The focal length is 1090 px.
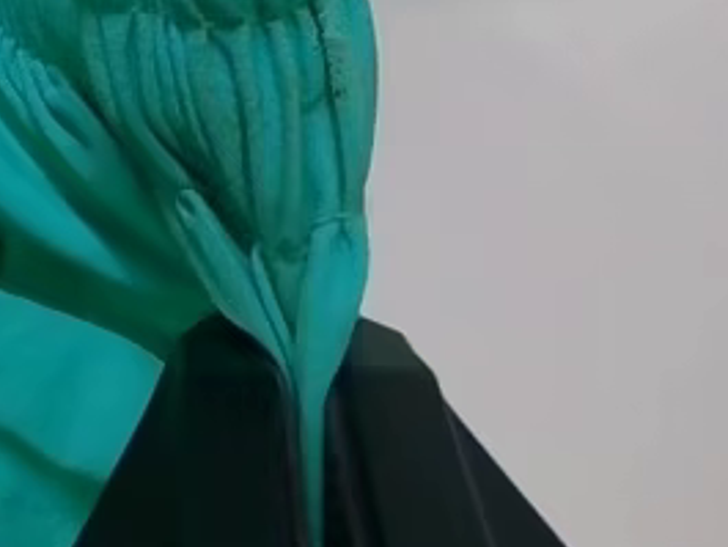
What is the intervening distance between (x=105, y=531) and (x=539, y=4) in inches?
9.60

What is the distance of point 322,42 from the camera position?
0.086 metres

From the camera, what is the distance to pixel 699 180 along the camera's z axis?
28.3 centimetres

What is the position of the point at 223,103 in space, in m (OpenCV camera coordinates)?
(-0.011, -0.013, 0.085)

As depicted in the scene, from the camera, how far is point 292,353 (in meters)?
0.077

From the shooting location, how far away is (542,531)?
0.237 feet

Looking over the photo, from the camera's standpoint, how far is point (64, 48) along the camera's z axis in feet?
0.343

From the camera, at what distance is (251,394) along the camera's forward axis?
74mm

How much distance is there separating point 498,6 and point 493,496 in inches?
8.86

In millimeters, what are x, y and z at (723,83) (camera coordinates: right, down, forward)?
(93, -50, 303)

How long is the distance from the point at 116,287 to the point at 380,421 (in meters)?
0.042

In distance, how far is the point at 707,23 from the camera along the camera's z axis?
31.1cm

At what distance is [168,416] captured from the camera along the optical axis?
0.072 meters

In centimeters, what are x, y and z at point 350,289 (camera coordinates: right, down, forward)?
(-0.1, 0.1, 8.0)

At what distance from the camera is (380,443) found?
7.3 cm
